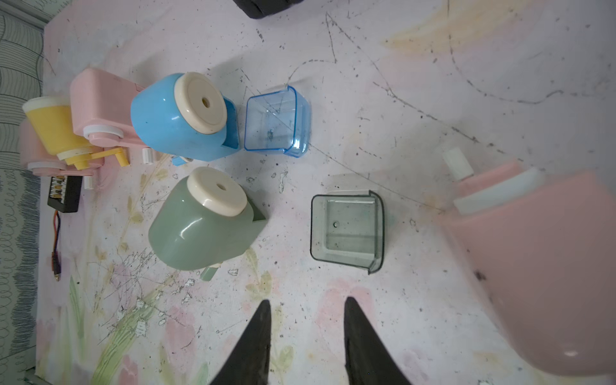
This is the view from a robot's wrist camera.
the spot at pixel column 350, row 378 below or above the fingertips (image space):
Below.
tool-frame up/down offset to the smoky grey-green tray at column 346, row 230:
2.9 cm down.
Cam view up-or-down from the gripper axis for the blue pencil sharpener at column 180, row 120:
Up.
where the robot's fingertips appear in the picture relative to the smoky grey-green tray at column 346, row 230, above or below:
Below.
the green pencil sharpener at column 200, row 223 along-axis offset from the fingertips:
6.8 cm.
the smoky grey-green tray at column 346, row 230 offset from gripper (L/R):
3.6 cm to the right.
